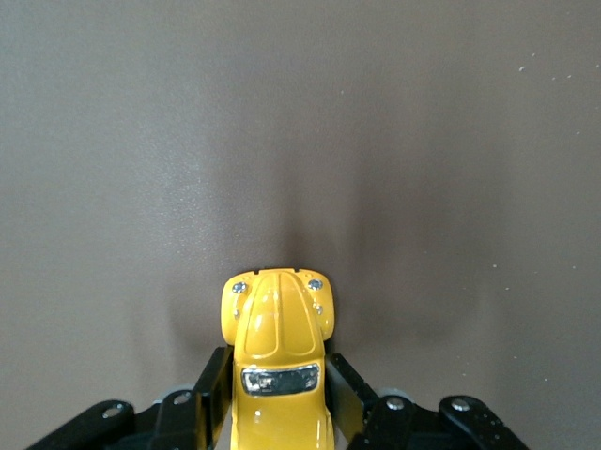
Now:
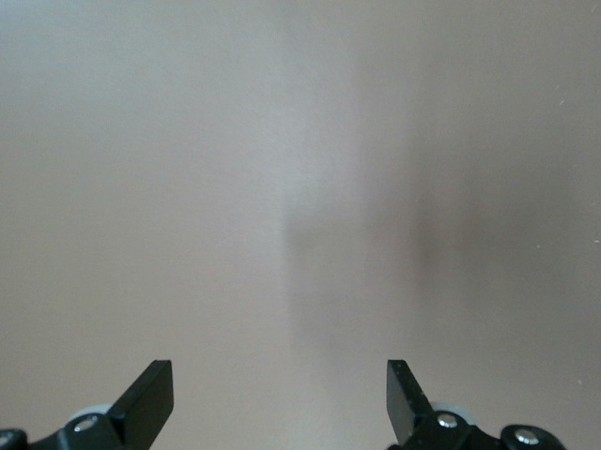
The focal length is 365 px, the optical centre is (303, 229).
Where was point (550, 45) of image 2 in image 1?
[451, 303]
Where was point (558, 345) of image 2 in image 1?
out of view
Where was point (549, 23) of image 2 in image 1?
[449, 277]
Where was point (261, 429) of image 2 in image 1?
out of view
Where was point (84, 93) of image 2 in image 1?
out of view
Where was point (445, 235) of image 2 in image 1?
out of view
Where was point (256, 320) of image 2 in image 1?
out of view
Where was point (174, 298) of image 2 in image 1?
out of view
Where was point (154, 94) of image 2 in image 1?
out of view
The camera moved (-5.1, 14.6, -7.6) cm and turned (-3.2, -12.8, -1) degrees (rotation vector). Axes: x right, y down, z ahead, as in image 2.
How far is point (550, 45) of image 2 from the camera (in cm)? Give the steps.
In image 1: (451, 303)
Lens distortion: small
Without the rotation = (451, 303) rotated by (3.2, 12.8, 1) degrees = (554, 294)
Parallax in y = 294 − 45 = 249 px
Pixels from centre = 294 − 229 = 65 px
Depth = (focal length × move down − pixels from centre × move ahead) ÷ parallax = (365 × 14.6 − 65 × (-7.6)) ÷ 249 = (5329 − (-494)) ÷ 249 = 5823 ÷ 249 = 23.4 cm
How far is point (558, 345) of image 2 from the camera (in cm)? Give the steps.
In image 1: out of view, so can't triangulate
Estimated depth ≈ 25.9 cm
